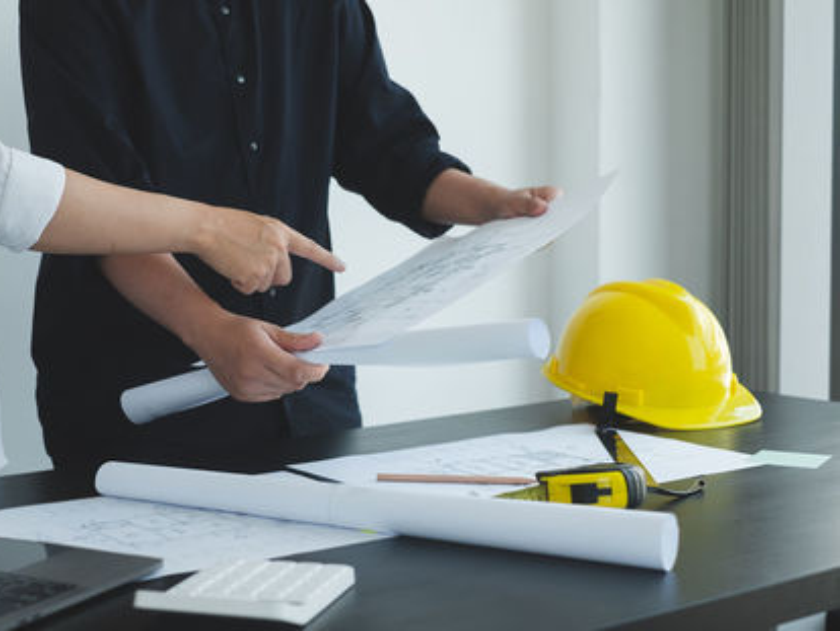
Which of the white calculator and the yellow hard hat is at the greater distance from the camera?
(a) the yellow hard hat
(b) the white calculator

(a)

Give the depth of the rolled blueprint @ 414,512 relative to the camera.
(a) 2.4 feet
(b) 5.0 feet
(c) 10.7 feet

(b)

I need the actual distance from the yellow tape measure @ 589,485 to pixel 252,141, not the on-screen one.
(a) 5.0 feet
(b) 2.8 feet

(b)

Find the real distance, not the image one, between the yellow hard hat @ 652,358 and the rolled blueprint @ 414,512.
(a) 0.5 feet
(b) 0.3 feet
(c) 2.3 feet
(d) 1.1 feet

(c)

